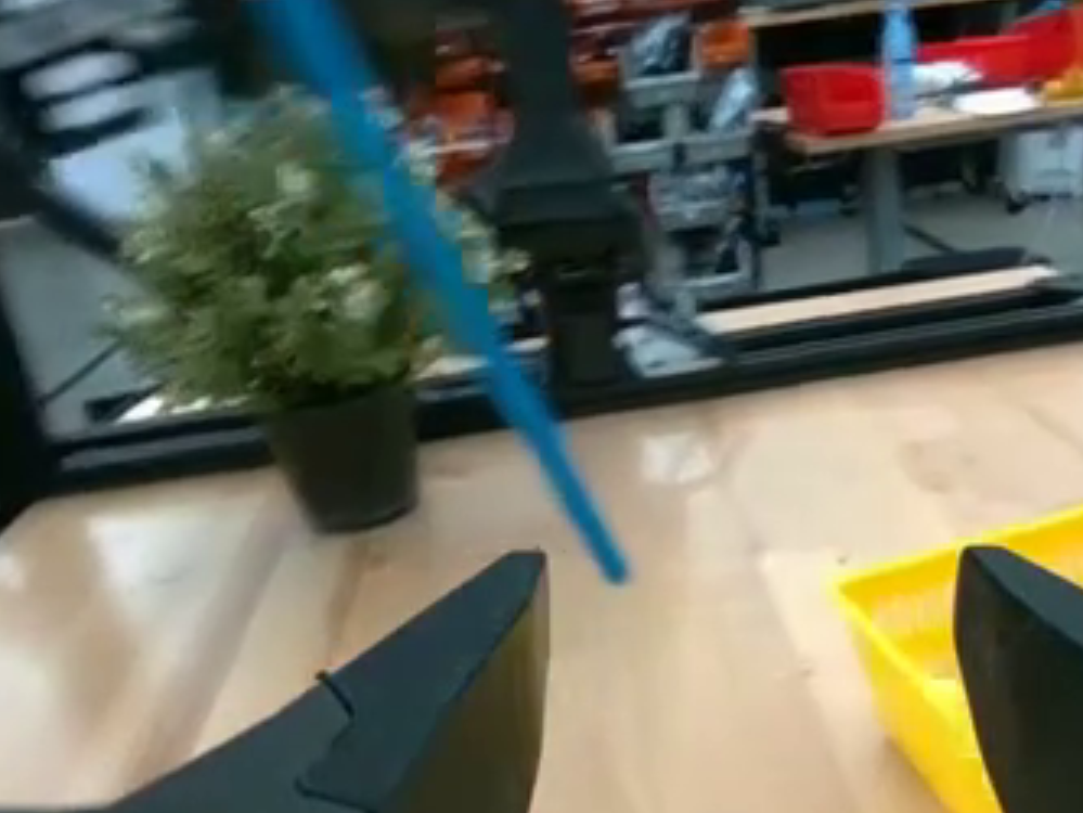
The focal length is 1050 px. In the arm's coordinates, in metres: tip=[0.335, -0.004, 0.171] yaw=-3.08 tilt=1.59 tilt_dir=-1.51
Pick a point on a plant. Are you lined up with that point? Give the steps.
Plant: at (271, 320)
Spot straight below the gripper: below the image
Gap right in the image ≈ -0.193 m
Gap up in the image ≈ 0.367 m
Image right, in the arm's axes = (cos(yaw), sin(yaw)) = (cos(-3.08), sin(-3.08)) = (-0.998, -0.062)
Image up, in the arm's axes = (-sin(yaw), cos(yaw)) = (0.062, -0.998)
Move = gap right × image right + gap up × image up = -0.193 × (-0.998, -0.062) + 0.367 × (0.062, -0.998) = (0.215, -0.354) m
Target = tip + move = (0.335, -0.004) + (0.215, -0.354) = (0.550, -0.358) m
Distance to move = √(0.215² + (-0.354)²) = 0.414 m
Lined up (within 0.02 m)? 0.414 ≥ 0.02, so no
